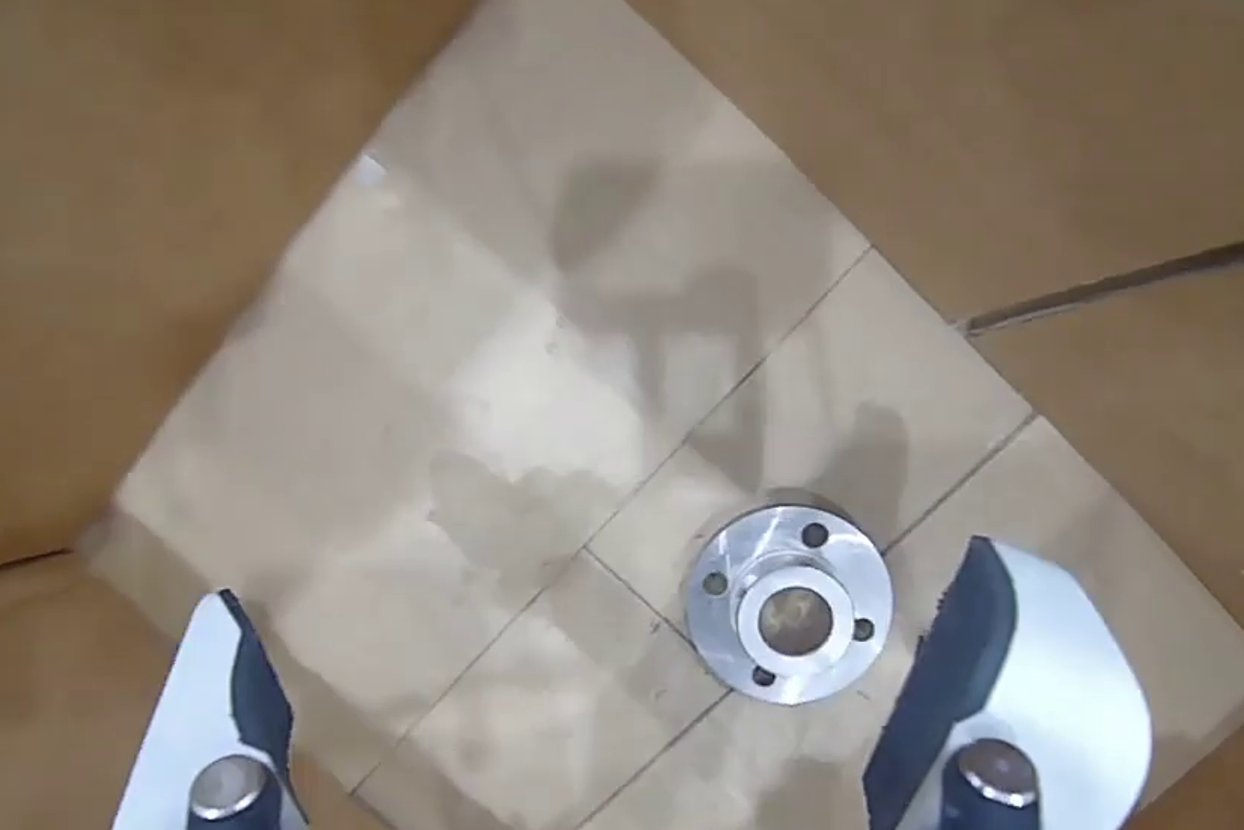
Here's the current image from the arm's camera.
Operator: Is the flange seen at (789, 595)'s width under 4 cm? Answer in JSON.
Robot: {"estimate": false}
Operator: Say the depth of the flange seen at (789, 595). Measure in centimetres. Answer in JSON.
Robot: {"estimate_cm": 20.7}
